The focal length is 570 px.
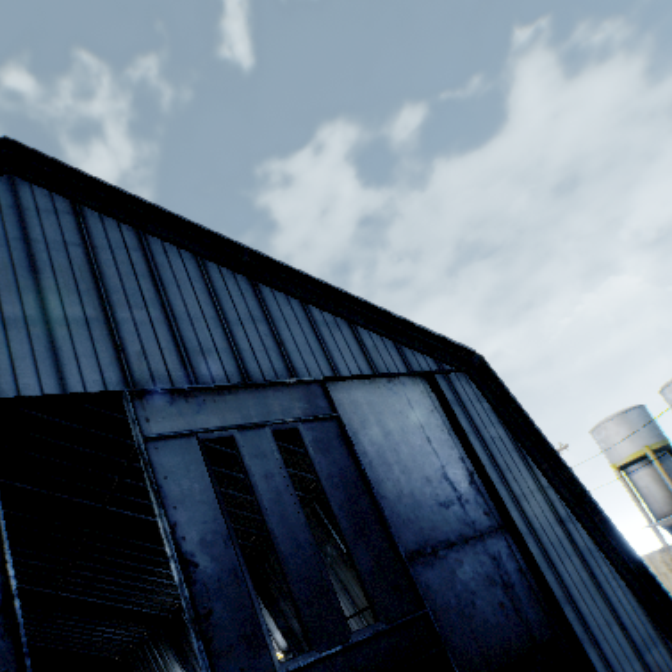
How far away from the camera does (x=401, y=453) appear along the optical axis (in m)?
13.3

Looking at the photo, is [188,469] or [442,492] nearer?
[188,469]

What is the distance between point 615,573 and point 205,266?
1309 centimetres

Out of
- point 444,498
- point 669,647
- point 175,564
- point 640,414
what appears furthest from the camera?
point 640,414

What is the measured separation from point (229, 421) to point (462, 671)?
6601mm

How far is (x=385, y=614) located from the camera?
10130 millimetres

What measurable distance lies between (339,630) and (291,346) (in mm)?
6487

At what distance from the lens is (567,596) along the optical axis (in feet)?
43.3

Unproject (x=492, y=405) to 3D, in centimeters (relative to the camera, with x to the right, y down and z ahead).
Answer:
(443, 205, 1633)

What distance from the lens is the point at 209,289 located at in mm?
13343

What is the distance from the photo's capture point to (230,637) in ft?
27.6

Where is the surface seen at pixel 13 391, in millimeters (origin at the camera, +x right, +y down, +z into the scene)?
(-5451, 952, 9299)

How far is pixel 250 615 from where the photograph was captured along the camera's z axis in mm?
8783

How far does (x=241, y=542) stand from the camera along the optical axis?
26379mm

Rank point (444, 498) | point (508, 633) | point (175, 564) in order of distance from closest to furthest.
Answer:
point (175, 564) < point (508, 633) < point (444, 498)

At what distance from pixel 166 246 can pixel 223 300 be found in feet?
6.02

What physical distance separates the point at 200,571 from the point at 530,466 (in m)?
10.1

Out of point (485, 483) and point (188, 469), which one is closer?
point (188, 469)

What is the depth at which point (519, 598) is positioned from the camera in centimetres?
1234

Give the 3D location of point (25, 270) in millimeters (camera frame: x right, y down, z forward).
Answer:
(-6031, -1239, 10998)

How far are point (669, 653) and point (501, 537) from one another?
543 centimetres

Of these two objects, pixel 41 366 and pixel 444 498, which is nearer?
pixel 41 366

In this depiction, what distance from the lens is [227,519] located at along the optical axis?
967 cm
